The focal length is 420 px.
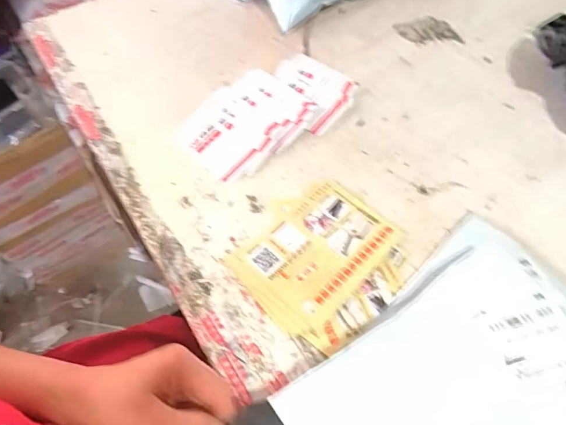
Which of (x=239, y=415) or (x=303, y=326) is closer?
(x=239, y=415)

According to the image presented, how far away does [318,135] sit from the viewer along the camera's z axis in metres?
0.510

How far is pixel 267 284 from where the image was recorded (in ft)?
1.349

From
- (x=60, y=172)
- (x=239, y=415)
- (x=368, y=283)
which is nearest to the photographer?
(x=239, y=415)

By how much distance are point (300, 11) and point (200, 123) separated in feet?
0.792

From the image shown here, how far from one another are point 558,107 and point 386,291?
0.325 m

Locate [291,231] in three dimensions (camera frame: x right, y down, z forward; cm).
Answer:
(0.8, 2.0, 44.1)

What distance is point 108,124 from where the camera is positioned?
50.7 cm

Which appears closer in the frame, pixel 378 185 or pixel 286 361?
pixel 286 361

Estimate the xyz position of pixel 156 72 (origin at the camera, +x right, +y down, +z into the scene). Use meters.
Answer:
(-0.173, -0.191, 0.561)

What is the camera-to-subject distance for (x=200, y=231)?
44.0 cm

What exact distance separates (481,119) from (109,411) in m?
0.505

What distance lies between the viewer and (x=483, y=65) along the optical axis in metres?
0.584

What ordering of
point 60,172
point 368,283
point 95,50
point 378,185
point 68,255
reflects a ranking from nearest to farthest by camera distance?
1. point 368,283
2. point 378,185
3. point 95,50
4. point 60,172
5. point 68,255

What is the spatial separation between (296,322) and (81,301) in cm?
98.9

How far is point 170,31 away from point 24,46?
433 mm

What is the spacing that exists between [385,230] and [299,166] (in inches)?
4.70

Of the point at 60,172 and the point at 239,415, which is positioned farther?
the point at 60,172

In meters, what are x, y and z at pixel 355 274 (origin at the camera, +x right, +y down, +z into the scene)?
(0.070, 0.062, 0.422)

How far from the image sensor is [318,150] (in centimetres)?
50.0

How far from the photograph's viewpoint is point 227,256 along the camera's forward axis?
0.425 m

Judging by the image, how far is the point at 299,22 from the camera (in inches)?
23.79

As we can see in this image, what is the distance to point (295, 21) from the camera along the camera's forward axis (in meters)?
0.618
